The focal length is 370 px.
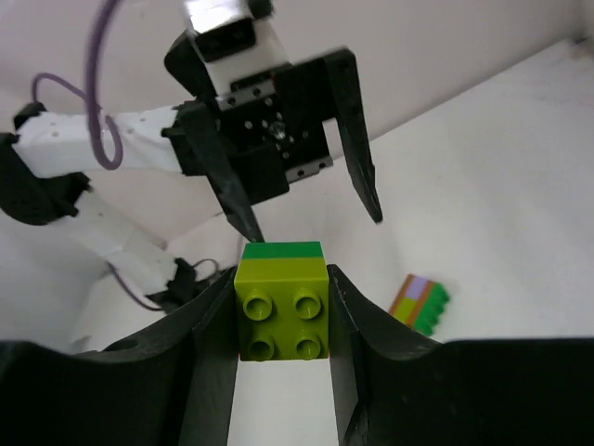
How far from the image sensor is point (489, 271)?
1.500ft

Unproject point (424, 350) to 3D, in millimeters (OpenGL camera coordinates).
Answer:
(23, -22, -65)

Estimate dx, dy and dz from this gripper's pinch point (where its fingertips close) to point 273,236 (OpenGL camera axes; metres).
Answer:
(-0.048, -0.003, -0.617)

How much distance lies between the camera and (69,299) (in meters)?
1.091

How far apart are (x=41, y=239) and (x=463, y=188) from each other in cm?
108.0

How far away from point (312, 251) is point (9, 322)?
3.871 ft

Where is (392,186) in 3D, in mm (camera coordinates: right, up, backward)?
(165, 70, -650)

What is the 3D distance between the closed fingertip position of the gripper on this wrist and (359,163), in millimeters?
140

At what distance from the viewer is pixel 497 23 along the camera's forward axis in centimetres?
60.5

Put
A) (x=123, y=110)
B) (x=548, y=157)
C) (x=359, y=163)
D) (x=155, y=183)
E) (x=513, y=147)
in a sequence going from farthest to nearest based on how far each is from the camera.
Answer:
(x=155, y=183) → (x=123, y=110) → (x=513, y=147) → (x=548, y=157) → (x=359, y=163)

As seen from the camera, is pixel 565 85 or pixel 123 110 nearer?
pixel 565 85

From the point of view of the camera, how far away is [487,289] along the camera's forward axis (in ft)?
1.459

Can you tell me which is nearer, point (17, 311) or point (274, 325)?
point (274, 325)

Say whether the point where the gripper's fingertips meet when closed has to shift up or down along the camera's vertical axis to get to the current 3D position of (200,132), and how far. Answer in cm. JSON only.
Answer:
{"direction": "up", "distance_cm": 8.6}

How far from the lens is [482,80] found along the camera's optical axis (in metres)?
0.674

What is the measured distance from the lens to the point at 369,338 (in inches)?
2.99

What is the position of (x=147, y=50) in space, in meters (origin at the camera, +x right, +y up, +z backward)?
(-0.263, 0.303, -0.629)

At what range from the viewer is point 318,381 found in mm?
504

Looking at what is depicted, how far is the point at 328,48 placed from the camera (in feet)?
2.086

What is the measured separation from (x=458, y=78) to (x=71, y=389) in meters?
0.764

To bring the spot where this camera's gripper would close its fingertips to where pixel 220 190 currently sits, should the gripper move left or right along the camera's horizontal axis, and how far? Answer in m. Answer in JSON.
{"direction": "left", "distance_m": 0.052}

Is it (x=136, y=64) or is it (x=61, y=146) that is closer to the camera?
(x=61, y=146)

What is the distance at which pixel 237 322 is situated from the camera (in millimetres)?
121

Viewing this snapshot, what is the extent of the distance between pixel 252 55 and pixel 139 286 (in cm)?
45.8

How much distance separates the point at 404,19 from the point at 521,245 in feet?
1.340

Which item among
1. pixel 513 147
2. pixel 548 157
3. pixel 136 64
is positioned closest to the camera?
pixel 548 157

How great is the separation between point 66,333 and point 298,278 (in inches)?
48.03
